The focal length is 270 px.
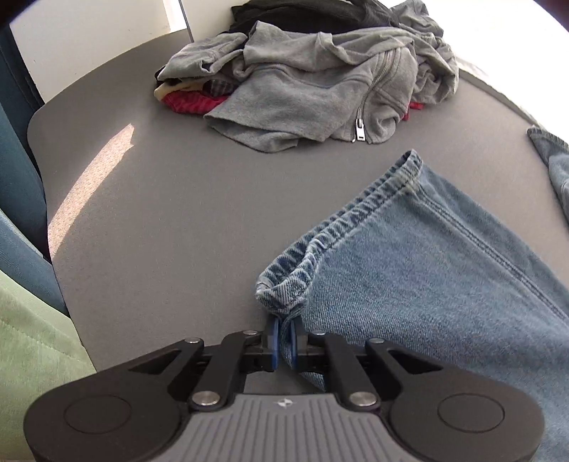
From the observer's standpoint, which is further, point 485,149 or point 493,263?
point 485,149

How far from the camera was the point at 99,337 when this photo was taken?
0.18m

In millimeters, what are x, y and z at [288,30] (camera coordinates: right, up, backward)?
(6, 328, -280)

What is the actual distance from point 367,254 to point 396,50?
251mm

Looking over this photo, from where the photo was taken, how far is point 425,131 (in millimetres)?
273

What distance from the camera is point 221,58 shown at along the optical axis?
0.824 feet

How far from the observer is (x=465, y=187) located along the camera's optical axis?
0.23 meters

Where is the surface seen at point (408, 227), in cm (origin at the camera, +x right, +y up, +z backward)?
(10.2, 2.5, -20.2)

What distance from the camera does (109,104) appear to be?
0.39 metres

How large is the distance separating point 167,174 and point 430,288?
27.4 centimetres

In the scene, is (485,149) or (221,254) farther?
(485,149)

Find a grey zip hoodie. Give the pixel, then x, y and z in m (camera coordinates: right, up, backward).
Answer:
(320, 89), at (0.039, 0.180, -0.242)

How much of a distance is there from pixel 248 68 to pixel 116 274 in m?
0.27

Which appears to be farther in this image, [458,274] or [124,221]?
[124,221]

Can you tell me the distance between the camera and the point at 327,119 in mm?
241

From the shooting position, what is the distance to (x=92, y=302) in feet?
0.63

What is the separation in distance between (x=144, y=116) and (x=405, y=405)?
17.99 inches

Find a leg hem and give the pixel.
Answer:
(285,288)

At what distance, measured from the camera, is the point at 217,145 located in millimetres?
273

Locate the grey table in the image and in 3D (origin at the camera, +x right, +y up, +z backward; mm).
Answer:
(160, 213), at (-118, 42, -232)
